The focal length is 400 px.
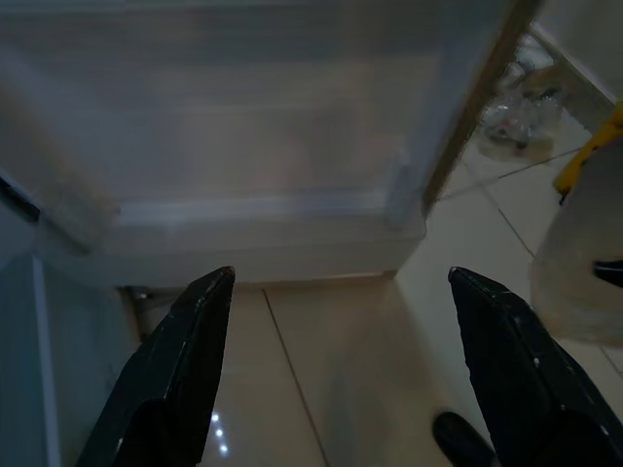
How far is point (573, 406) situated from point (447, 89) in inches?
11.47

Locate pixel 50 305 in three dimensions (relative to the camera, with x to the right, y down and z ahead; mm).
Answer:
(-281, 78, 416)

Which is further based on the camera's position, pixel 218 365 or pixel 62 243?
pixel 62 243

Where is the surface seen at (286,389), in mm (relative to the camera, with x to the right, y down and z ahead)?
(-51, 279, 701)

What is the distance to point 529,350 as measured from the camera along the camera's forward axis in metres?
0.07

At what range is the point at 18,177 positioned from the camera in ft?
1.12

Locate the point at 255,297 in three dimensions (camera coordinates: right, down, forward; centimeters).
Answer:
(-11.4, 12.4, 75.9)

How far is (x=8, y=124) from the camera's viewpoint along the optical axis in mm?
311

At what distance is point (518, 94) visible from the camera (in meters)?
0.88

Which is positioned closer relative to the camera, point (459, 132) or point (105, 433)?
point (105, 433)

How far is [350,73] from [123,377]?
285 mm

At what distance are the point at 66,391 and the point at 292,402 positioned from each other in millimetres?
398

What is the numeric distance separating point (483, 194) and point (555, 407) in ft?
2.87

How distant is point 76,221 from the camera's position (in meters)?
0.41

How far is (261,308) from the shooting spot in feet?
2.47

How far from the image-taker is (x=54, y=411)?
14.02 inches

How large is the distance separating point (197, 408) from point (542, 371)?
0.209 ft

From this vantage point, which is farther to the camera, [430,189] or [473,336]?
[430,189]

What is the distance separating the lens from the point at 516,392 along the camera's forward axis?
2.90 inches

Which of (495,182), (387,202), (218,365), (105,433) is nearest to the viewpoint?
(105,433)

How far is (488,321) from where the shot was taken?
3.34 inches

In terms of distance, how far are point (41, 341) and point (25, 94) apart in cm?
23.1

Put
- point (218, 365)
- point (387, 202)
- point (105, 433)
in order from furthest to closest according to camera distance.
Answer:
1. point (387, 202)
2. point (218, 365)
3. point (105, 433)
